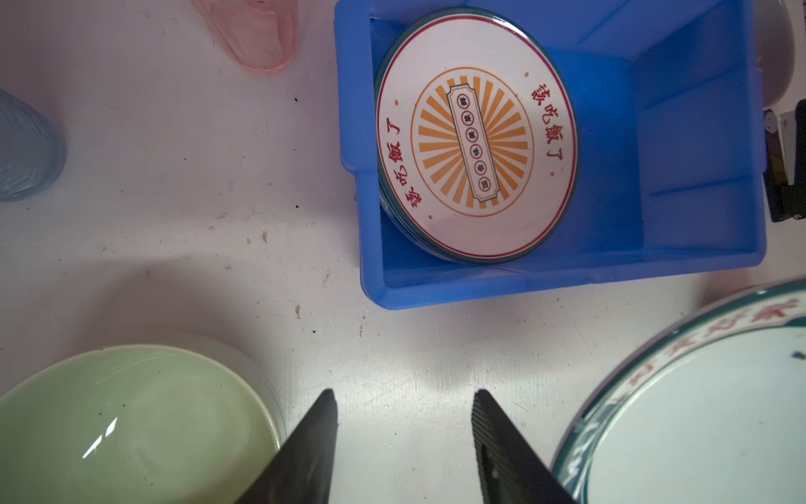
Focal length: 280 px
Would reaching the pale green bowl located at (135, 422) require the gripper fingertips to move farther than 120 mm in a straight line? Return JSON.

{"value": true}

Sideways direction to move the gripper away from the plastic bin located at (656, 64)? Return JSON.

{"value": "left"}

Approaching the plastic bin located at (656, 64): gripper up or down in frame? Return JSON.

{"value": "up"}

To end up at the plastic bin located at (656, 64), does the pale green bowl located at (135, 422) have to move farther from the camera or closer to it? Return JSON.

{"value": "farther"}

